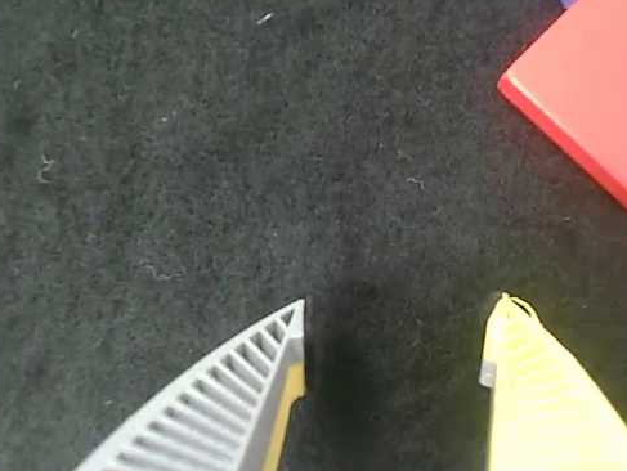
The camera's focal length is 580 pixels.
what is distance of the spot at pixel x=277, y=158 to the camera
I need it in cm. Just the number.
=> 13.8
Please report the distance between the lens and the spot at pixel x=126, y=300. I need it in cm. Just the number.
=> 13.9
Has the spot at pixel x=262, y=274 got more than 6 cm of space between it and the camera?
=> yes
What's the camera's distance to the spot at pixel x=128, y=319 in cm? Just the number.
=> 13.9
